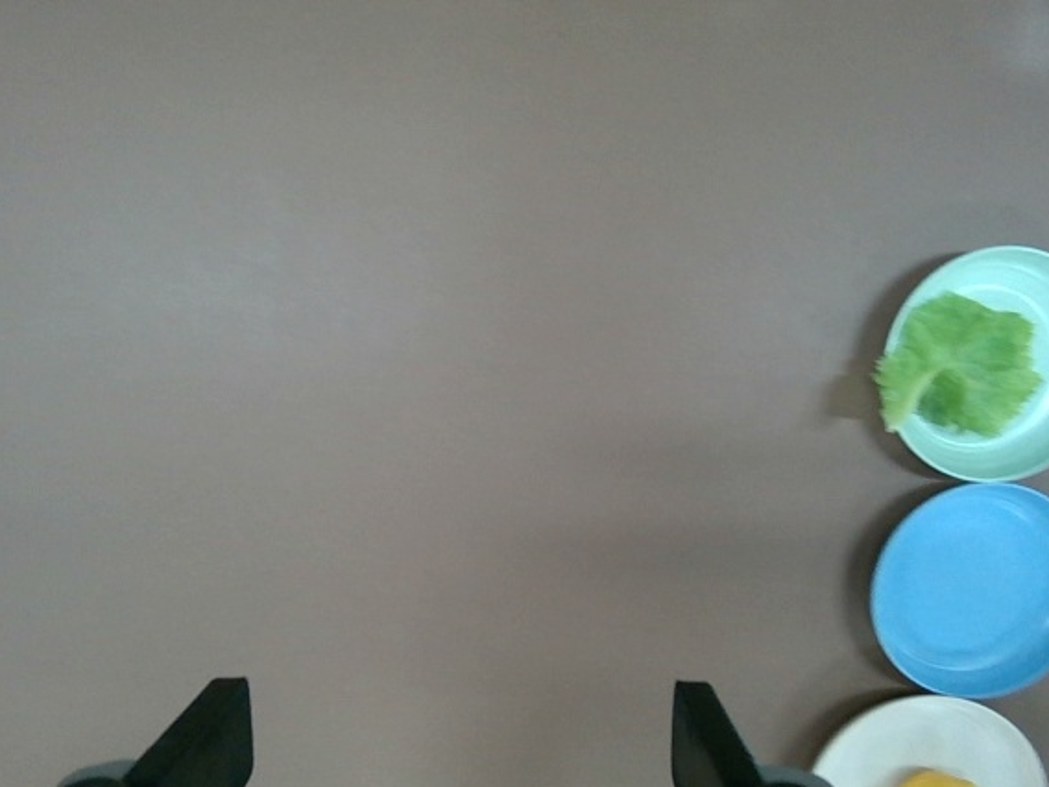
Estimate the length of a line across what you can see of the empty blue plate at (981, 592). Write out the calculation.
True size ~ 19.8 cm
Edges: (980, 484), (980, 699)
Apparent size = 699 - 484 = 215 px
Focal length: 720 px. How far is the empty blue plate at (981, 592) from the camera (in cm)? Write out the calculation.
Distance from the camera = focal length * true size / apparent size = 720 * 19.8 / 215 = 66.3 cm
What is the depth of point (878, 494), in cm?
64.0
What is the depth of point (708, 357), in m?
0.62
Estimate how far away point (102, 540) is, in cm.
62.1
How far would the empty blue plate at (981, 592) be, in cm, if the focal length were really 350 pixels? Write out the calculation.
Distance from the camera = focal length * true size / apparent size = 350 * 19.8 / 215 = 32.2 cm
